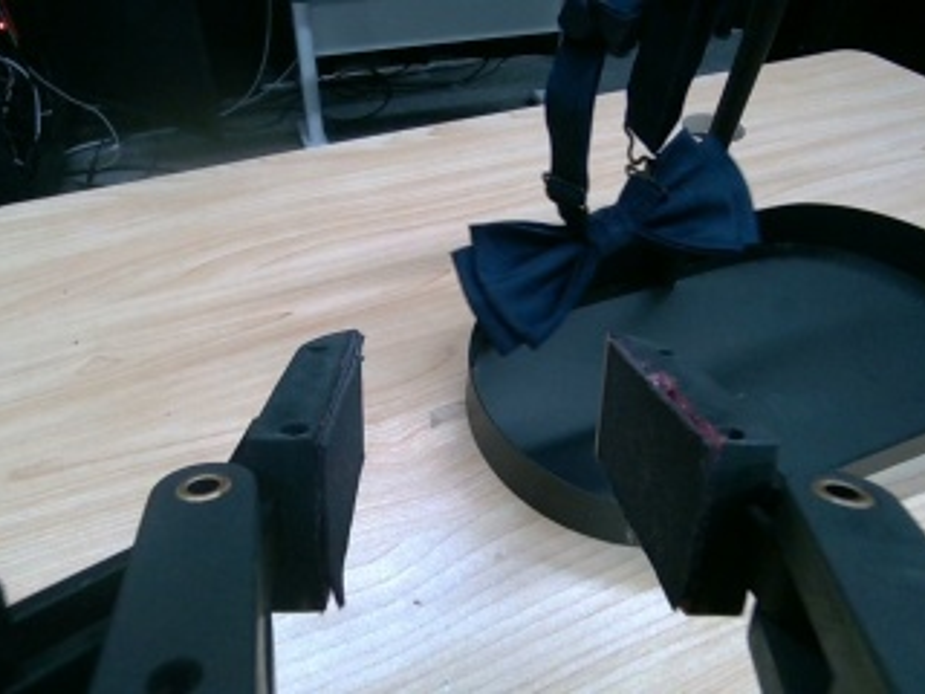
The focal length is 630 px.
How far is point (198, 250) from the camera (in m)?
0.390
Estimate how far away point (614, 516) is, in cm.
24.3
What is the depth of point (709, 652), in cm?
22.9
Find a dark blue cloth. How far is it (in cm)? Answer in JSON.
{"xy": [683, 209], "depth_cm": 23.4}
